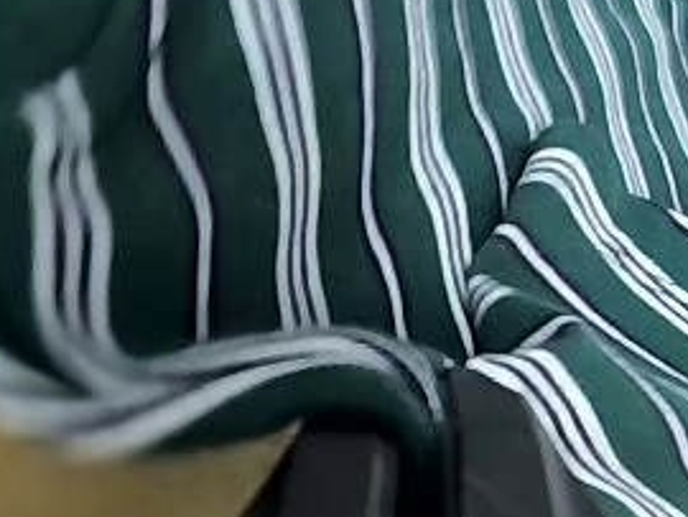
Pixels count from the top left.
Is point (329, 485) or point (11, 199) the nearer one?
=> point (329, 485)
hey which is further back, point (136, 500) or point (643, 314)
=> point (643, 314)
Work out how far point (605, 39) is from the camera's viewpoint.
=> 8.7 in
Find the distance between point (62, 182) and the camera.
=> 4.7 in
